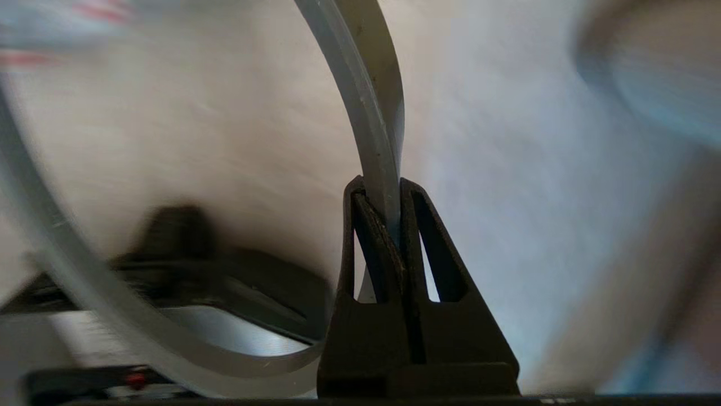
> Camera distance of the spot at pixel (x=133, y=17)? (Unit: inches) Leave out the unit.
18.6
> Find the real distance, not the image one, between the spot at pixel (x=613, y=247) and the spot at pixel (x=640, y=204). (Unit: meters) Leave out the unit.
0.098
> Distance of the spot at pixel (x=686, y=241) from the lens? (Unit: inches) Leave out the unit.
28.2
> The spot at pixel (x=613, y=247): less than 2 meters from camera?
yep
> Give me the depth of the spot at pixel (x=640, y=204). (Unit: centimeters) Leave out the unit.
67.1
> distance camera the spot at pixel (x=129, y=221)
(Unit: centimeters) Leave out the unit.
62.3
